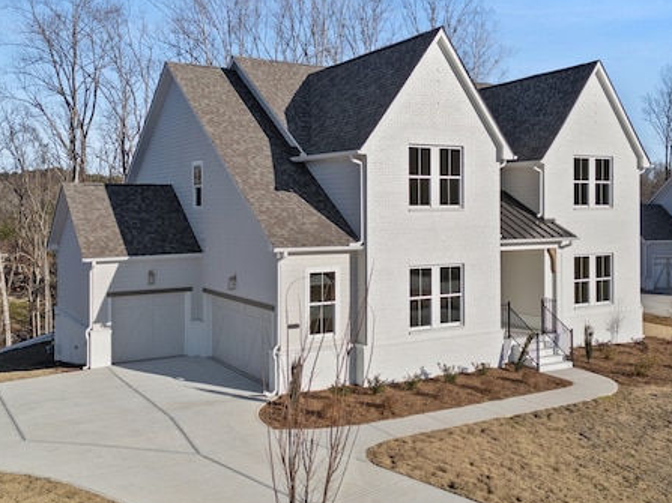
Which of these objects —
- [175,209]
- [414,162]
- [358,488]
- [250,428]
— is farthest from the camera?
[175,209]

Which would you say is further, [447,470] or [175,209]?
[175,209]

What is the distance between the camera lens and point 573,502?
376 inches

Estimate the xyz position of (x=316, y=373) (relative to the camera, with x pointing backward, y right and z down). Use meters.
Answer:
(-15.44, -0.46, 2.85)

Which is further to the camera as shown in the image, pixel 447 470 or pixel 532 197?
pixel 532 197

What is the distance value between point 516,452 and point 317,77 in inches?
535

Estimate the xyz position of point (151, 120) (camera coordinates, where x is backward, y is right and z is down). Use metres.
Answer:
(-21.98, -6.22, -4.40)

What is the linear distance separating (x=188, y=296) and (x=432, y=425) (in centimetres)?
909

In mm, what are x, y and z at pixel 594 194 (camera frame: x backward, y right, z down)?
(-21807, 8572, -1900)

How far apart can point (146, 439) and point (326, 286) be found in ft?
18.5

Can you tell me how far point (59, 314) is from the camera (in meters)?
21.6

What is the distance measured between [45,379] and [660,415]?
14.7 meters

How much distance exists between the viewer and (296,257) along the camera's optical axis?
15.4 m

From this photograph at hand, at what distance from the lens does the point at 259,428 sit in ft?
42.3

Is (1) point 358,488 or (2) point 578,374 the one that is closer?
(1) point 358,488

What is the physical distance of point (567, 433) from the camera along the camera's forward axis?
12945 mm

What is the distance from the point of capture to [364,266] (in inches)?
632

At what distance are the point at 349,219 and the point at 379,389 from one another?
14.0 feet

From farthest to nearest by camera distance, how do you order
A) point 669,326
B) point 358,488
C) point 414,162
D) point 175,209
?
point 669,326 → point 175,209 → point 414,162 → point 358,488

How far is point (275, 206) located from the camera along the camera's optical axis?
16.5 meters

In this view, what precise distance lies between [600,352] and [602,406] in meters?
5.98

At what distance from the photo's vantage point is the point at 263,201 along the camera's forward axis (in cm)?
1649

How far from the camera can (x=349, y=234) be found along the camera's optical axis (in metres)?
16.3
